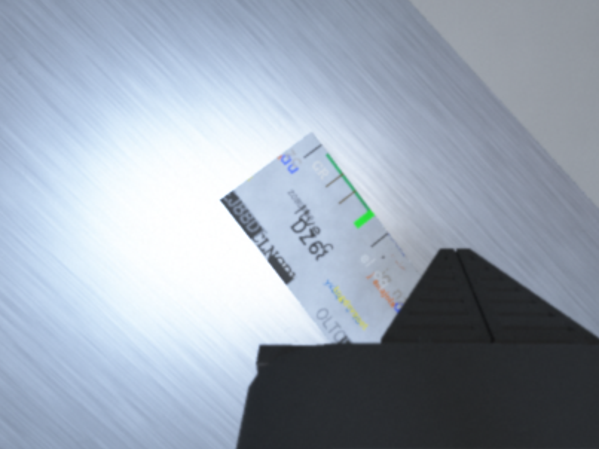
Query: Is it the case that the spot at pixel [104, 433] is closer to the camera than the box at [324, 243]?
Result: no
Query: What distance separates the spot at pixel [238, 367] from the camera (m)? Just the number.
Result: 0.520
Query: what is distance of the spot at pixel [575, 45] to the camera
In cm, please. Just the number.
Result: 126.9
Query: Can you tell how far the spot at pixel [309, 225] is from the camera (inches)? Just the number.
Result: 17.3
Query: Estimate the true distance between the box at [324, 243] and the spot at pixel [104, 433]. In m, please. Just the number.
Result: 0.292
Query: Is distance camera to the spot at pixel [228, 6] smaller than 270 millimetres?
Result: no
